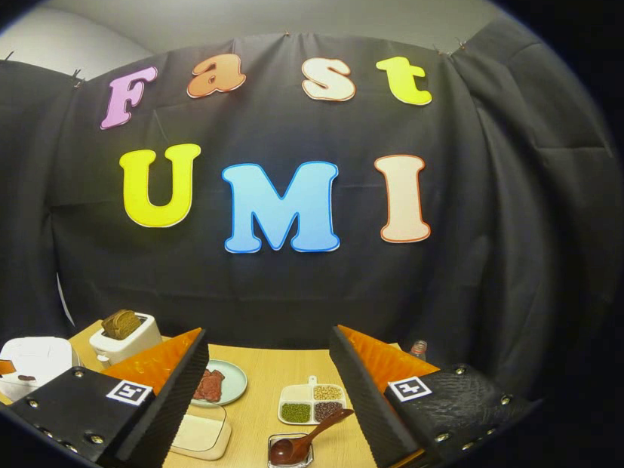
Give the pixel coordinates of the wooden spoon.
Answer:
(304, 441)

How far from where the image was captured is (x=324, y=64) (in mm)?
696

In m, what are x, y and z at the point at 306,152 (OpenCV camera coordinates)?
(-0.009, -0.282, 0.706)

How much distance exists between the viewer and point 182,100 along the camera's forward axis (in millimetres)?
658

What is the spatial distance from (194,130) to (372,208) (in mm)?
654

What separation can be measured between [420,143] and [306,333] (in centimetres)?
81.0

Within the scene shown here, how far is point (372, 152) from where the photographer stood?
715 mm

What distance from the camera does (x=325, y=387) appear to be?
0.508 m

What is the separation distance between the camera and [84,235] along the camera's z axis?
2.078 ft

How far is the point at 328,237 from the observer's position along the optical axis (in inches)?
28.40

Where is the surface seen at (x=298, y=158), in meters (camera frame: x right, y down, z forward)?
(-0.035, -0.263, 0.705)

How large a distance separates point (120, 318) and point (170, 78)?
0.989 meters

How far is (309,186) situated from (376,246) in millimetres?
292

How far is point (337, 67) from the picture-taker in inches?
27.53

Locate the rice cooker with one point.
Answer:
[35, 358]

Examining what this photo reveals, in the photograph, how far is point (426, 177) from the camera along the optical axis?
2.354 ft
